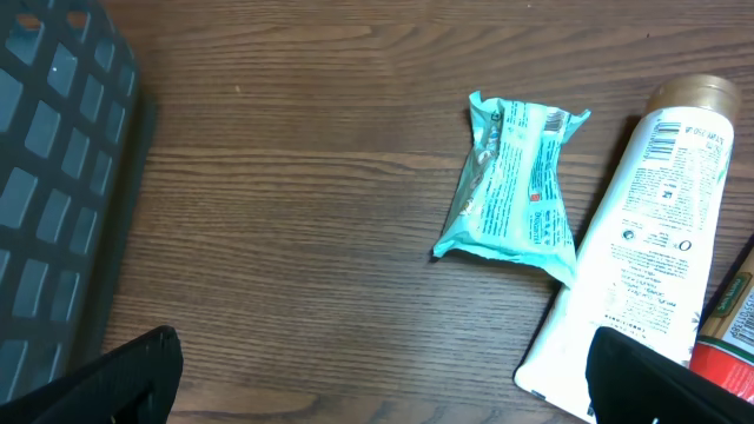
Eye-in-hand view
Across and up/down, how far is the gold cap at [705, 92] from where the TCP is pointing?
a. left: 19 centimeters, down: 4 centimeters
b. left: 19 centimeters, up: 4 centimeters
c. right: 19 centimeters, up: 4 centimeters
d. right: 19 centimeters, down: 4 centimeters
c
In which direction and by how much should the end effector translate sideways to align with the teal packet at [507, 224]?
a. right: 7 centimeters
b. left: 7 centimeters
a
How far is the gold cap at [705, 92] beyond where the jaws currently end, along the gripper axis?
a. 5 centimeters
b. 9 centimeters
c. 30 centimeters
d. 16 centimeters
d
how far ahead of the gripper tips is the teal packet at [507, 224] along its axis
a. 59 centimeters
b. 27 centimeters
c. 13 centimeters
c
